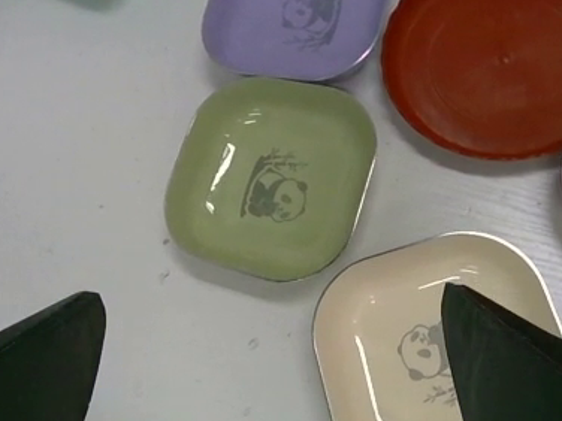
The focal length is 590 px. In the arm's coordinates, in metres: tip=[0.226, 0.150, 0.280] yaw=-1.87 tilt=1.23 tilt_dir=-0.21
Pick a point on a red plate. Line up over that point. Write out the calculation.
Red plate: pixel (510, 42)
Spot straight below the gripper: (394, 384)
Gap right in the image: about 0.101 m
Gap up in the image: about 0.234 m
Image right, in the arm's axes = (cos(yaw), sin(yaw)) = (cos(-1.87), sin(-1.87)) = (-0.295, -0.956)
Image up, in the arm's axes = (-sin(yaw), cos(yaw)) = (0.956, -0.295)
Move = gap right * image right + gap up * image up = 0.101 * (-0.295, -0.956) + 0.234 * (0.956, -0.295) = (0.194, -0.166) m
Target = tip + move = (0.226, 0.150) + (0.194, -0.166) = (0.420, -0.016) m
Length of the move = sqrt(0.194^2 + (-0.166)^2) = 0.255 m
Already lined up (within 0.02 m)? 0.255 >= 0.02, so no
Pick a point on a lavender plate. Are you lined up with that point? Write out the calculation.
Lavender plate: pixel (298, 0)
Spot straight below the gripper: (394, 384)
Gap right in the image: about -0.054 m
Gap up in the image: about 0.306 m
Image right, in the arm's axes = (cos(yaw), sin(yaw)) = (cos(-1.87), sin(-1.87)) = (-0.295, -0.956)
Image up, in the arm's axes = (-sin(yaw), cos(yaw)) = (0.956, -0.295)
Move = gap right * image right + gap up * image up = -0.054 * (-0.295, -0.956) + 0.306 * (0.956, -0.295) = (0.308, -0.039) m
Target = tip + move = (0.226, 0.150) + (0.308, -0.039) = (0.534, 0.111) m
Length of the move = sqrt(0.308^2 + (-0.039)^2) = 0.310 m
Lined up (within 0.02 m)? 0.310 >= 0.02, so no
